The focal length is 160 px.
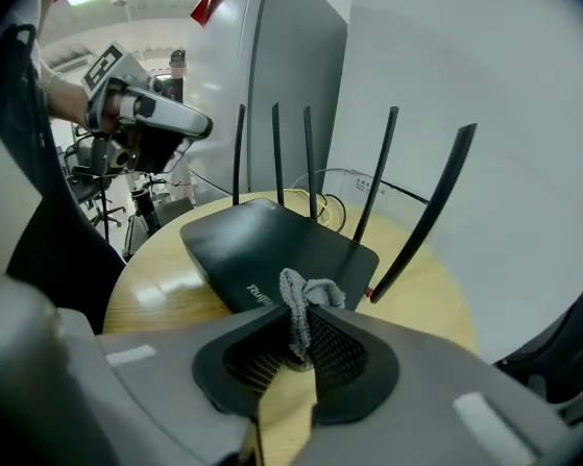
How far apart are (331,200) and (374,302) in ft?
1.062

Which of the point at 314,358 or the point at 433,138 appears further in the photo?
the point at 433,138

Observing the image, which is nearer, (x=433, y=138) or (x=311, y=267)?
(x=311, y=267)

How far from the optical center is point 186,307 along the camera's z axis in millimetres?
161

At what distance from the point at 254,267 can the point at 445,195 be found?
0.188 m

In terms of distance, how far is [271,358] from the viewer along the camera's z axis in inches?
3.21

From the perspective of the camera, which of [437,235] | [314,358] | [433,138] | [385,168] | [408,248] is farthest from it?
[385,168]

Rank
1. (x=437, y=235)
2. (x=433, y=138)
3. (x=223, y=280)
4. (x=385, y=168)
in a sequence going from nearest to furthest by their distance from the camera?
(x=223, y=280) < (x=433, y=138) < (x=437, y=235) < (x=385, y=168)

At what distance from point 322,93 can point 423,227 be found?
701mm

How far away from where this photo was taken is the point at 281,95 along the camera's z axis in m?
0.396

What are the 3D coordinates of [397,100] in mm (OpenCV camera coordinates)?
(262, -336, 271)

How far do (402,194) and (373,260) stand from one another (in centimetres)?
27.1

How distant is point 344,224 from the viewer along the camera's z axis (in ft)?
1.017

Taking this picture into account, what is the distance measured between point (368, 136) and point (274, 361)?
51.8cm

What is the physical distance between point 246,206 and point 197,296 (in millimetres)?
166

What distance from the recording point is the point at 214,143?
0.450 metres

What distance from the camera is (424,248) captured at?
0.283 meters

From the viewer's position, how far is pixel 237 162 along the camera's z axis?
0.255 meters

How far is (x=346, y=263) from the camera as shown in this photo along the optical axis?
0.181 metres

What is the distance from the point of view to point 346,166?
471 millimetres

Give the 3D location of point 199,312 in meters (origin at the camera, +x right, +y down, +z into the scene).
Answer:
(-0.107, 0.091, 0.159)

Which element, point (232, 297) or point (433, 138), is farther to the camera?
point (433, 138)

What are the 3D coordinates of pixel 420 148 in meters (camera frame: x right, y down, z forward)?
(0.307, -0.203, 0.277)
